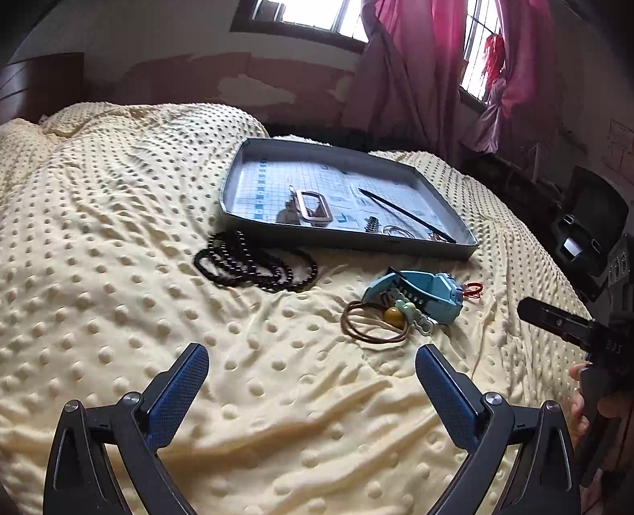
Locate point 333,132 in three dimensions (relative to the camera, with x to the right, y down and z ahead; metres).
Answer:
(0.084, -0.629, 1.135)

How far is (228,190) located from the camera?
0.287 m

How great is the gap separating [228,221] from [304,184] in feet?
0.536

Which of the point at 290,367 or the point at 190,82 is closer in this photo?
the point at 290,367

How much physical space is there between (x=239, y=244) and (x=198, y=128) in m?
0.330

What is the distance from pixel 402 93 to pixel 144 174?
4.024ft

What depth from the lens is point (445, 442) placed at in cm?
10.5

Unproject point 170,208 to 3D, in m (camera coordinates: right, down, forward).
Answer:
(-0.155, -0.055, 0.228)

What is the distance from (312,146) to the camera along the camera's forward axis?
42.6cm

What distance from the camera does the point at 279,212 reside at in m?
0.293

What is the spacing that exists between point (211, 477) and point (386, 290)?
0.655 feet

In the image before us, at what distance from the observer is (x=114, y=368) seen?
0.297 ft

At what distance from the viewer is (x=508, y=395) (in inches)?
5.44

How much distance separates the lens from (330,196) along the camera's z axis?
354 millimetres

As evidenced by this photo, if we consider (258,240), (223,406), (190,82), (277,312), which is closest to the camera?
(223,406)

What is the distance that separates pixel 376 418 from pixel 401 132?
1.323m

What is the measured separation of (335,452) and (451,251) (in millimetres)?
285

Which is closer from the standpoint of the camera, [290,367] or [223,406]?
[223,406]

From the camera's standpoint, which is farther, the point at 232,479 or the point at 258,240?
the point at 258,240

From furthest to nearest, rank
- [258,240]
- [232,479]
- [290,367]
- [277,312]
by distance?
[258,240] → [277,312] → [290,367] → [232,479]

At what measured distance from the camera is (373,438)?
10.8cm

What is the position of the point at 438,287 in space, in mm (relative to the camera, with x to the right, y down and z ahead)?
(122, 28, 227)

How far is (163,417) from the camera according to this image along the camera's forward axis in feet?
0.187
